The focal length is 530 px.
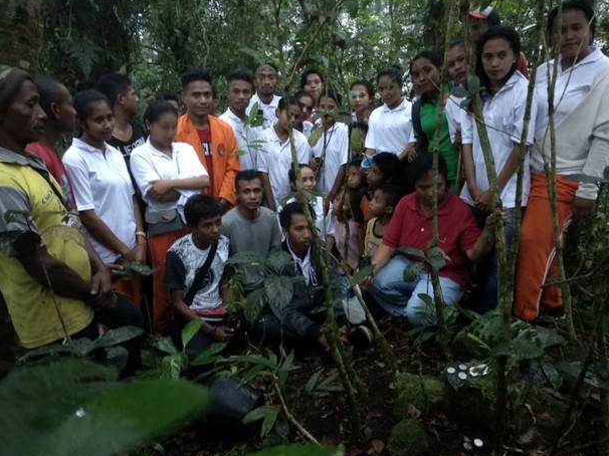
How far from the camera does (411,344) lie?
10.7 feet

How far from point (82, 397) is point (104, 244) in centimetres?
312

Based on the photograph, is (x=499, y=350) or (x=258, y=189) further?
(x=258, y=189)

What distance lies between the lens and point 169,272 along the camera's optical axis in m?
3.67

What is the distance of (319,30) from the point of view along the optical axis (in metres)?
2.20

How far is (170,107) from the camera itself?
153 inches

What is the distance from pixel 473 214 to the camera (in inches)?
140

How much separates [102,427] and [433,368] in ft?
9.01

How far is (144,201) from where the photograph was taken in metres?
3.88

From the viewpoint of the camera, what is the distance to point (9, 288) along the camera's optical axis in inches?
92.5

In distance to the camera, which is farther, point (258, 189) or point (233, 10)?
point (233, 10)

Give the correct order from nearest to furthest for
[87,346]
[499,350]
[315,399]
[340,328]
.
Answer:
1. [499,350]
2. [87,346]
3. [315,399]
4. [340,328]

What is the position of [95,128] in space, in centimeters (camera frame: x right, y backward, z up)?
(-134, -338, 64)

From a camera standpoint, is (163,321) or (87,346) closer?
(87,346)

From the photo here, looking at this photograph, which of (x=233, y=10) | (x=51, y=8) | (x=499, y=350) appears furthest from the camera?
(x=233, y=10)

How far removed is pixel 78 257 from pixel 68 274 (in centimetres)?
16

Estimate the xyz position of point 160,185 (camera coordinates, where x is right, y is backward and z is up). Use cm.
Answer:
(-103, -376, 31)

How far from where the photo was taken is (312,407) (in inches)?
111

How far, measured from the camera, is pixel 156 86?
8507mm

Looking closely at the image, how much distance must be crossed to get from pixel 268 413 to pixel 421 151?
2.39 m

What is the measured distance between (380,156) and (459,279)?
1324 millimetres

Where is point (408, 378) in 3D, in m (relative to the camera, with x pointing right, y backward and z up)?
(0.52, -2.64, -0.75)

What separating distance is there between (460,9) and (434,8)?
11.9 feet
